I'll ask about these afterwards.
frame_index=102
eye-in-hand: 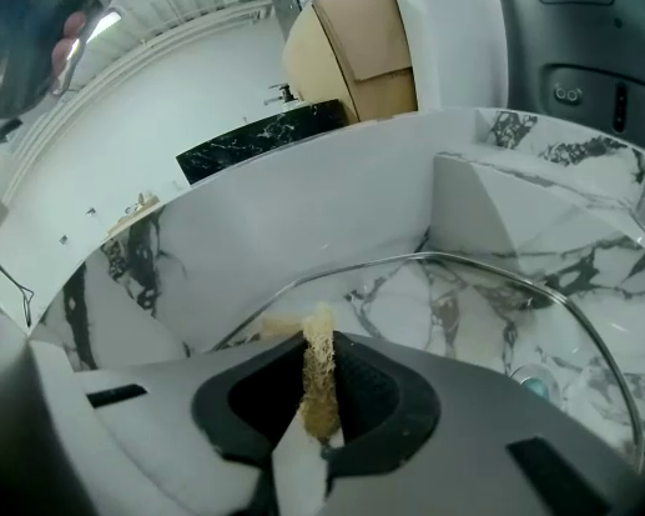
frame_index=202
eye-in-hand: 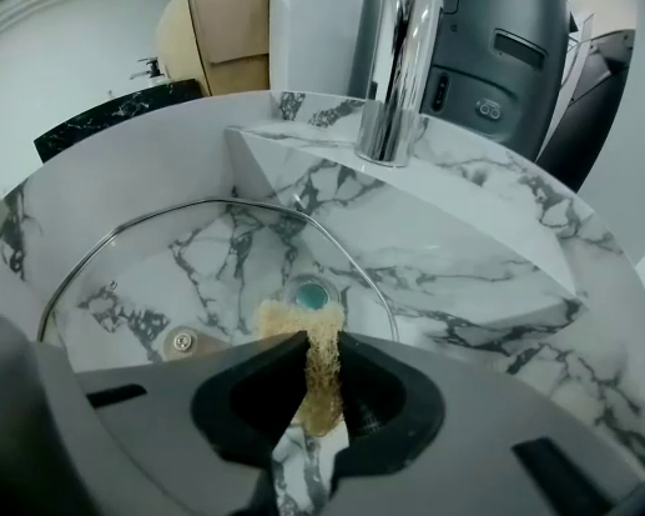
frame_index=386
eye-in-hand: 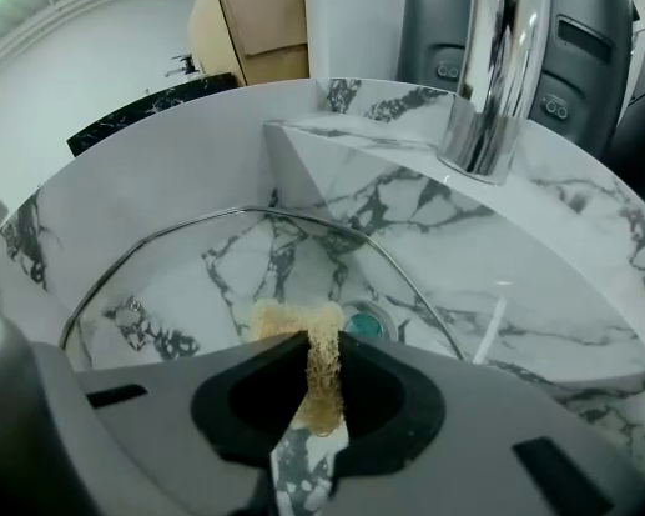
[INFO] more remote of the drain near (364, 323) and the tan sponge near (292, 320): drain
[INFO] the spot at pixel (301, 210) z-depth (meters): 0.22
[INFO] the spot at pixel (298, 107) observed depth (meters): 0.18
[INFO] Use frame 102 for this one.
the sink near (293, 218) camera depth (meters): 0.14
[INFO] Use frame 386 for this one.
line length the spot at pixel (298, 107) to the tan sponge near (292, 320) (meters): 0.23
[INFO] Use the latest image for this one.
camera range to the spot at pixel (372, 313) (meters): 0.17
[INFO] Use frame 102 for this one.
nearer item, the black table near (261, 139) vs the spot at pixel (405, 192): spot at pixel (405, 192)
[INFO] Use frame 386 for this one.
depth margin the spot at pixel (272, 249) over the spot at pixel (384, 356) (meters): 0.15
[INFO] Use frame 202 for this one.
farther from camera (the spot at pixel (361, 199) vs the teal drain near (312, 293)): teal drain near (312, 293)
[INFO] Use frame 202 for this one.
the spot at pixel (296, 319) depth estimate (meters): 0.11
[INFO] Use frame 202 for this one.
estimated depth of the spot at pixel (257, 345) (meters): 0.09
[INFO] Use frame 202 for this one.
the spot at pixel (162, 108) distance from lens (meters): 0.13
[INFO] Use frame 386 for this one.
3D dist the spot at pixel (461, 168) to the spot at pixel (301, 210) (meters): 0.17
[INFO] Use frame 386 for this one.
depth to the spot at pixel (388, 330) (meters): 0.16
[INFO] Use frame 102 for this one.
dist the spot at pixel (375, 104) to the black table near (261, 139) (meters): 0.35
